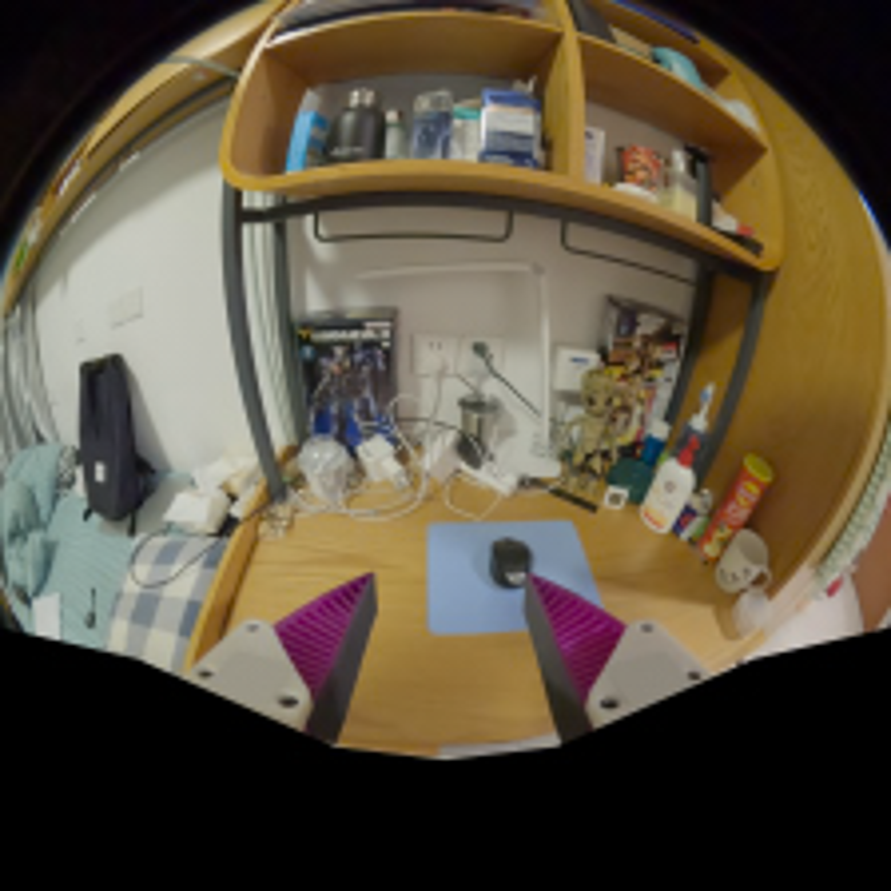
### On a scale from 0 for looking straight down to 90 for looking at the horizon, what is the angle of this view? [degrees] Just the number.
54

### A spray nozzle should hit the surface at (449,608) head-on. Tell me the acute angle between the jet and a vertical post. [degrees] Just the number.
1

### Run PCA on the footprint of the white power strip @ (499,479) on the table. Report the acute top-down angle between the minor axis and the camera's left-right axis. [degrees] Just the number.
52

